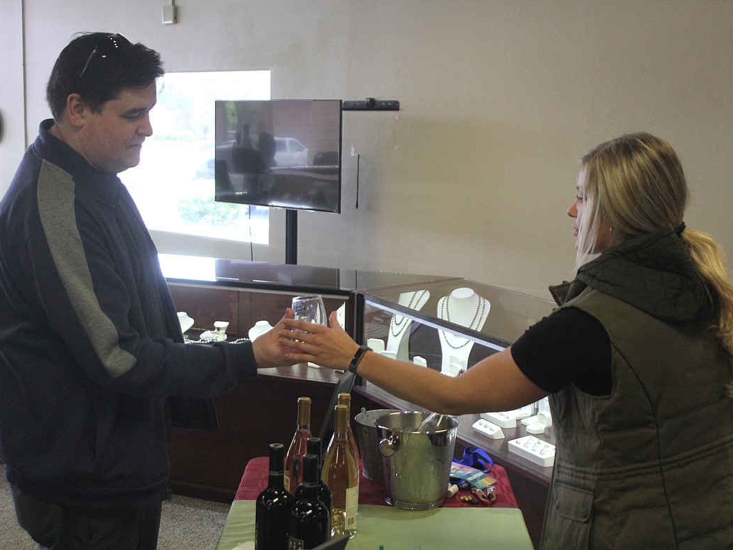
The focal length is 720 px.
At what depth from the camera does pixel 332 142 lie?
16.5 feet

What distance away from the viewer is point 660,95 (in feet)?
14.2

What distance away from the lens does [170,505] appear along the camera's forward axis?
3395 mm

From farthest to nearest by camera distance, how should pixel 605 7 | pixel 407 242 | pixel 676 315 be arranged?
1. pixel 407 242
2. pixel 605 7
3. pixel 676 315

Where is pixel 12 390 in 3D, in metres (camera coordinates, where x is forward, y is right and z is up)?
(1.47, -0.72, -0.24)

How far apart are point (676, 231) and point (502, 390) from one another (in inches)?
17.4

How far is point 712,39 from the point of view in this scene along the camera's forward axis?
413 centimetres

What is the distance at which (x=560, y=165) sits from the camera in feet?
15.4

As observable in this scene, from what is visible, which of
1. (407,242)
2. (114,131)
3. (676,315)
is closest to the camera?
(676,315)

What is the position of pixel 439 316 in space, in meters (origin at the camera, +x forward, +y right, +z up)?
(2.58, 0.26, -0.15)

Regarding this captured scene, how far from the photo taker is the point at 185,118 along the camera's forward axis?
6.62 metres

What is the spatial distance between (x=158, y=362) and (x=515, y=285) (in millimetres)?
3788

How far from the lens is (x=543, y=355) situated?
129cm

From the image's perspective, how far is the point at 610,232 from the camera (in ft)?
4.52

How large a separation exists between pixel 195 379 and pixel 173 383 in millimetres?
48

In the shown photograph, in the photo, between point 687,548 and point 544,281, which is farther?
point 544,281

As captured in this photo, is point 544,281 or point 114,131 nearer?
point 114,131

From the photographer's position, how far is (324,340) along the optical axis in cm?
168

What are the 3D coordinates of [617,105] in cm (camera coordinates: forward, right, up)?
(446, 156, 105)

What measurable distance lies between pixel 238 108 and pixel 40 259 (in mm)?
4231

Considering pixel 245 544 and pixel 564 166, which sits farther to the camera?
pixel 564 166

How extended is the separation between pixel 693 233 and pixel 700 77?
328 centimetres

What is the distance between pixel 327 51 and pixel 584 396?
188 inches
